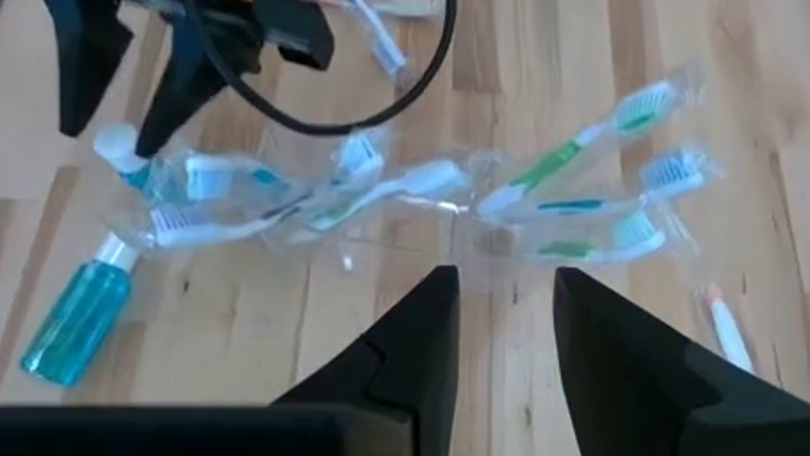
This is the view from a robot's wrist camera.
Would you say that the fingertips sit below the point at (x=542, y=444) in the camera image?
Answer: No.
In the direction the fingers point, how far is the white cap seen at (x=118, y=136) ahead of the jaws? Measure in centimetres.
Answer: 19.7 cm.
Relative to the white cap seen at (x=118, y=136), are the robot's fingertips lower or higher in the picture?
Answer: Lower.
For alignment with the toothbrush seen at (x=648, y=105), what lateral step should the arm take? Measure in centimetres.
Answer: Right 7.3 cm.
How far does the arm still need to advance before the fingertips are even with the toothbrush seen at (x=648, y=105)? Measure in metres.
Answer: 0.148 m.
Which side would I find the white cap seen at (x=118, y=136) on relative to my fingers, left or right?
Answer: Left.
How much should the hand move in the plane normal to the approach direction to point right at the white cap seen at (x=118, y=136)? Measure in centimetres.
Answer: Left 18.7 cm / down 2.4 cm.
